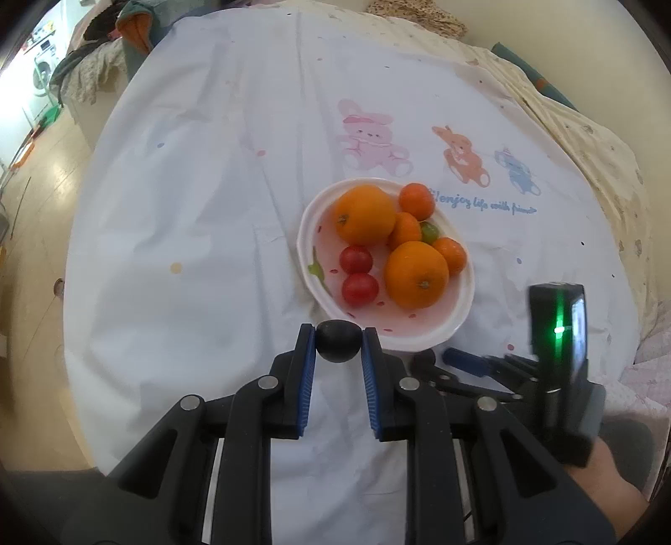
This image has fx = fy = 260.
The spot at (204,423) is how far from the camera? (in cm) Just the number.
6.2

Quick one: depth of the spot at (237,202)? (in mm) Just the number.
235

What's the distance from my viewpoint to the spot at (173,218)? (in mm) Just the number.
204

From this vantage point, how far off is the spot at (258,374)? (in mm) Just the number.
180

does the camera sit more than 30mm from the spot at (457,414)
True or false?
true

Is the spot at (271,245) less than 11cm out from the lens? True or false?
false

